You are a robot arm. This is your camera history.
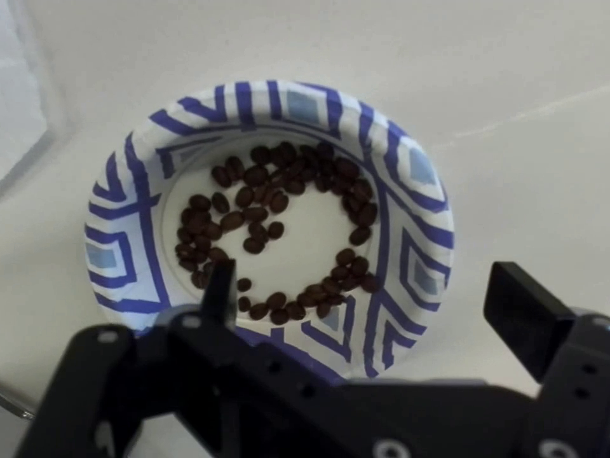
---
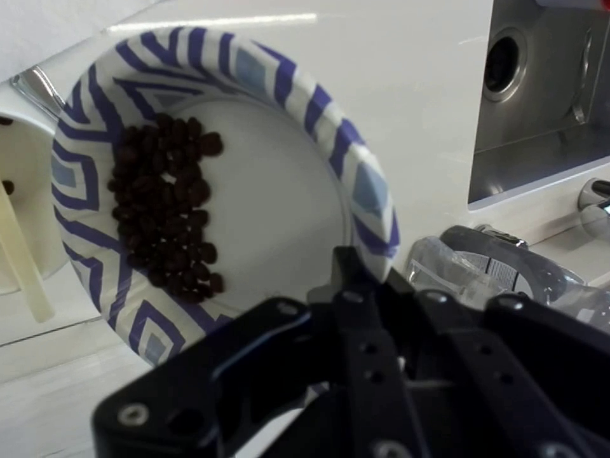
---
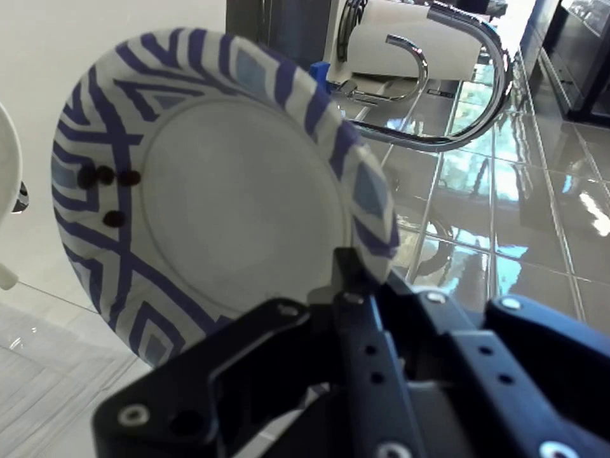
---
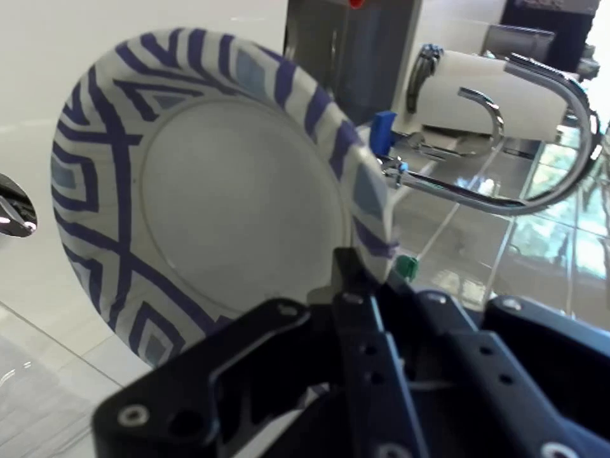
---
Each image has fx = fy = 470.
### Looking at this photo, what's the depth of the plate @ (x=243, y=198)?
The plate @ (x=243, y=198) sits about 7.8 in away.

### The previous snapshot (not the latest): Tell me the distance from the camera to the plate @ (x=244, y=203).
Estimated at 7.6 in.

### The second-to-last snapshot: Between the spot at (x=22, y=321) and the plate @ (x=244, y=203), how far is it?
Roughly 10.2 in.

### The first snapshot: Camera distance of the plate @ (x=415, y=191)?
6.7 in, roughly.

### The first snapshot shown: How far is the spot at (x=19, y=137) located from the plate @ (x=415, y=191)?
6.4 in

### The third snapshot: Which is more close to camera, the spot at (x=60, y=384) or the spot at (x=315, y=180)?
It looks like the spot at (x=315, y=180) is nearer.

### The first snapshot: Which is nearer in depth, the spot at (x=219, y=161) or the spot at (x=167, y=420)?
The spot at (x=219, y=161) sits closer.

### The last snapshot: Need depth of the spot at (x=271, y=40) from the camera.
Roughly 21.3 in.

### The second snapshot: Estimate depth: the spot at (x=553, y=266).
Roughly 19.6 in from the viewpoint.

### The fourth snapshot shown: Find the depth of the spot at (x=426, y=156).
40.6 in, roughly.

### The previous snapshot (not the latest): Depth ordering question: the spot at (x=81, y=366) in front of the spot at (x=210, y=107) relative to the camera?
No.

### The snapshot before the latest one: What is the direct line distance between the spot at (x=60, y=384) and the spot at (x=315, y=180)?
I get 9.8 in.

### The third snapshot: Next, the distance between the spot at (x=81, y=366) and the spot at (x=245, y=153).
Estimated: 9.2 in.

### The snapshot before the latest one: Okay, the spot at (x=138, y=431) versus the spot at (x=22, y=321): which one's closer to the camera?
The spot at (x=138, y=431) is nearer the lens.

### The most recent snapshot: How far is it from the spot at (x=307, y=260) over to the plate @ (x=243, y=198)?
Around 1.5 in.

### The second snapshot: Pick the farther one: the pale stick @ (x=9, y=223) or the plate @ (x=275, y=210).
That's the pale stick.

